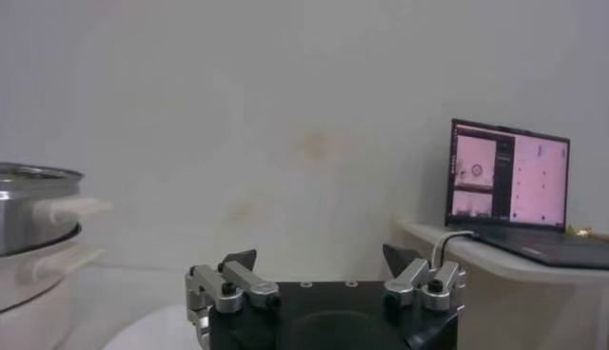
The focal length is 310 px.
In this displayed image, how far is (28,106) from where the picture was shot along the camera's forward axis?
650mm

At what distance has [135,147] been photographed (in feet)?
2.29

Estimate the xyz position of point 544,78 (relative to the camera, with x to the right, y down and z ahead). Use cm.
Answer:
(69.5, -29.9, 90.6)

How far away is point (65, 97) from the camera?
2.178 feet

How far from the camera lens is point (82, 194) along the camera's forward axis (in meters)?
0.68

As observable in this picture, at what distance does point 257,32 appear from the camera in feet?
2.43

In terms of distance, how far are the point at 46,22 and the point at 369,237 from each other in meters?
0.87

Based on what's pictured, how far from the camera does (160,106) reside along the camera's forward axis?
0.70m

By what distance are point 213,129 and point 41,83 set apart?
0.36 meters

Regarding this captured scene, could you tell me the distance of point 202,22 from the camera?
71.4 centimetres

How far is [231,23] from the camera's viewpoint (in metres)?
0.73

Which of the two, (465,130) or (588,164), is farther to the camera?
(588,164)

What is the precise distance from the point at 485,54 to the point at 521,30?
0.14 meters

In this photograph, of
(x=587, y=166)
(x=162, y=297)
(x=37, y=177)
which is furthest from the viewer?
(x=587, y=166)

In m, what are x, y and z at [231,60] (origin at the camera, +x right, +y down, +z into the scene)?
(-0.176, -0.282, 0.731)

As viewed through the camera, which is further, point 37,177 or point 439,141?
point 439,141

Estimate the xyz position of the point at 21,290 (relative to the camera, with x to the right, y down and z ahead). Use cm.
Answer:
(-30.0, 11.5, 32.7)

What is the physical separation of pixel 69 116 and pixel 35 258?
0.46 meters

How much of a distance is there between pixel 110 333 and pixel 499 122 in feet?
3.32

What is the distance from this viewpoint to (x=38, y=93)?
2.143 feet

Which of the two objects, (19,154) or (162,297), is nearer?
(162,297)

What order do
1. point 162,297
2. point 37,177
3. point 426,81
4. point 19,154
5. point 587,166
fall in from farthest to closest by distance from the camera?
point 587,166 → point 426,81 → point 19,154 → point 162,297 → point 37,177

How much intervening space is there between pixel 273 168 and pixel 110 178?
1.188 ft
